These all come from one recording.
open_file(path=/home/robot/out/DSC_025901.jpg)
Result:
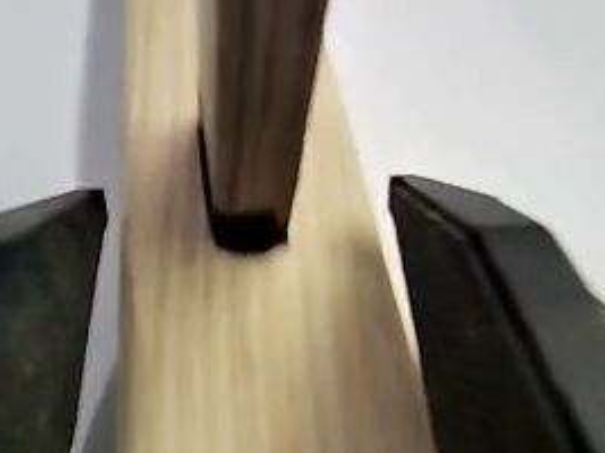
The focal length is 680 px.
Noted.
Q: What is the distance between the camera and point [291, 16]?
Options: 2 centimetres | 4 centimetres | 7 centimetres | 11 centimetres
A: 7 centimetres
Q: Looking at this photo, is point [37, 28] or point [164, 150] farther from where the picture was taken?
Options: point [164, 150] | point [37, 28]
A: point [37, 28]
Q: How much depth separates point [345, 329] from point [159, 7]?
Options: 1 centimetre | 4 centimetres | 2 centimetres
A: 4 centimetres
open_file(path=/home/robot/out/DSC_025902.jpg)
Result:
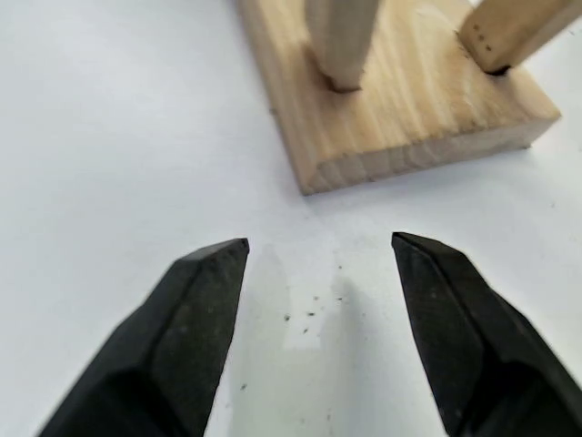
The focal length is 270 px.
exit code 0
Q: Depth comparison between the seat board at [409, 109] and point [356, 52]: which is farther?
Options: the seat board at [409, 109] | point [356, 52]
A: the seat board at [409, 109]
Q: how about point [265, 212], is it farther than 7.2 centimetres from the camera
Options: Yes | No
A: Yes
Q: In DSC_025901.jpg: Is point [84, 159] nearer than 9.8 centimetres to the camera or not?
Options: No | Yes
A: No
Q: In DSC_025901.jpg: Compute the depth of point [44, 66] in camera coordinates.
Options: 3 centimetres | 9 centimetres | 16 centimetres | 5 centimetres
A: 16 centimetres
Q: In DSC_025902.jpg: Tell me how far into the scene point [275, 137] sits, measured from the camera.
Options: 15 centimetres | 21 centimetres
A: 15 centimetres
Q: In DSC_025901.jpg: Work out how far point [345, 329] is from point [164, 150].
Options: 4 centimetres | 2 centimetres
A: 4 centimetres
